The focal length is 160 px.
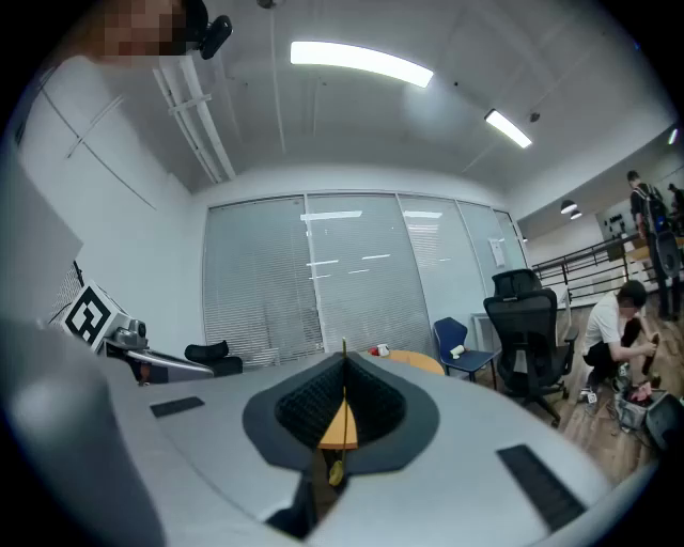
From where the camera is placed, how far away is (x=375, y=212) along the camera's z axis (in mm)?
1758

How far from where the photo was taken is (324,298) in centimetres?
144.2

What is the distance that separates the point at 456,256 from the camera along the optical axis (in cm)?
184.9

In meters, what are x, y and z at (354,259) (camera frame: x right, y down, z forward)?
(0.095, -0.146, 1.579)

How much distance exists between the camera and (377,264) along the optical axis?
5.286 feet

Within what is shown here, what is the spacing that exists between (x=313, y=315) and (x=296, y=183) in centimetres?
145.0

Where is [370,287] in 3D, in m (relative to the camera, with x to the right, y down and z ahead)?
(0.248, 0.135, 1.540)

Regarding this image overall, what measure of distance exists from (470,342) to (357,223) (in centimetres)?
197.3

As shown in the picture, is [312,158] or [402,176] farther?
[402,176]

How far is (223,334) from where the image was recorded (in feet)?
3.942

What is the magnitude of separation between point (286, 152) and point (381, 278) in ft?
6.387

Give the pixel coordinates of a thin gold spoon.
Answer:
(344, 415)

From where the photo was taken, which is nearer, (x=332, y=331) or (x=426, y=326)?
(x=332, y=331)

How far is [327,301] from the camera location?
1.439 meters

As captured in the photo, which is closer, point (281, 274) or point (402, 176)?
point (281, 274)

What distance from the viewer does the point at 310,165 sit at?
1.737 m

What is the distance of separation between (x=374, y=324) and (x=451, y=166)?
3067 millimetres

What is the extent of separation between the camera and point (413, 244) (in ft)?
5.725
